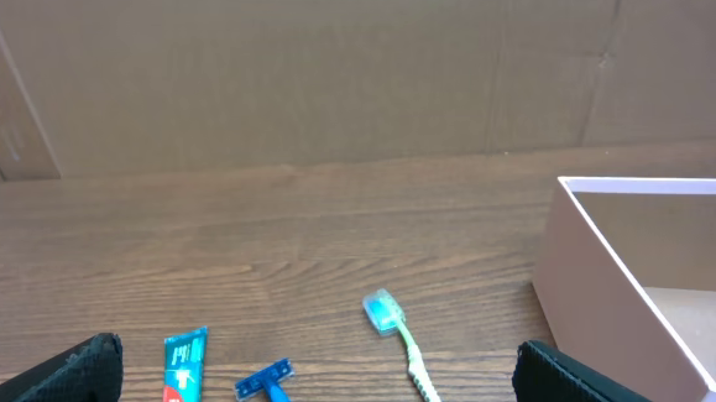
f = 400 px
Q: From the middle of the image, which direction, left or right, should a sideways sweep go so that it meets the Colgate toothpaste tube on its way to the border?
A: Left.
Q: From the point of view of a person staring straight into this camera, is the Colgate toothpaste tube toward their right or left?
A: Right.
